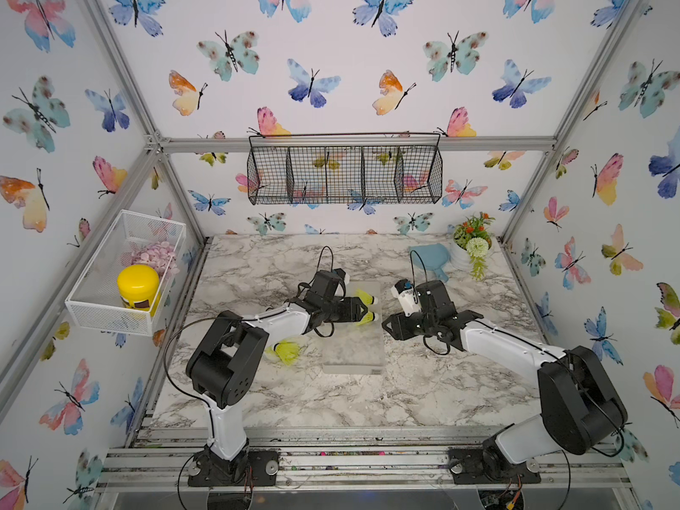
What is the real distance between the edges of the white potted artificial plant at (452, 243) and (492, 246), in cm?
12.0
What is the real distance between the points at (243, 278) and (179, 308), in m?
0.237
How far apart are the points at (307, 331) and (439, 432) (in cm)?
44.6
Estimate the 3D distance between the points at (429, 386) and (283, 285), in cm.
55.8
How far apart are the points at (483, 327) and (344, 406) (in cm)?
43.5
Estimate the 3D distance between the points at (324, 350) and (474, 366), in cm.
43.2
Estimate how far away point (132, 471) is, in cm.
76.4
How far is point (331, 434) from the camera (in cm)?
81.9
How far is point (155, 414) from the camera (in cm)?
83.6
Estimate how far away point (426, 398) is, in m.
0.862
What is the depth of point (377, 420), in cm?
82.7
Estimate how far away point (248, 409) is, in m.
0.844
